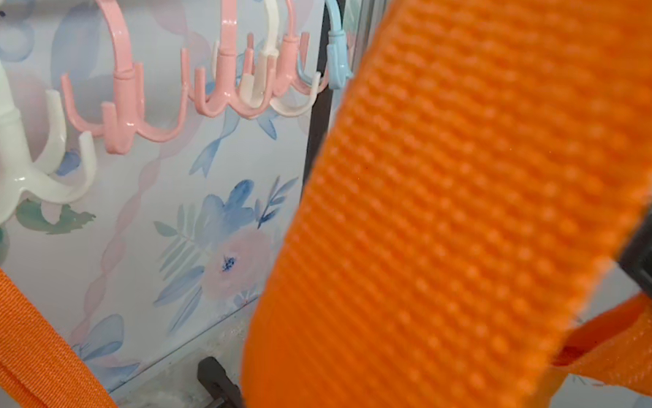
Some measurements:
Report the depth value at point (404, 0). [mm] 62 mm
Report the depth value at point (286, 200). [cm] 82.6 cm
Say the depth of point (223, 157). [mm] 672 mm
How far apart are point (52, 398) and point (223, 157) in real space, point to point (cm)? 45.7 cm
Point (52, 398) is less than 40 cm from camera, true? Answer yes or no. yes
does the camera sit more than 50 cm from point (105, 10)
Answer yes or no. no
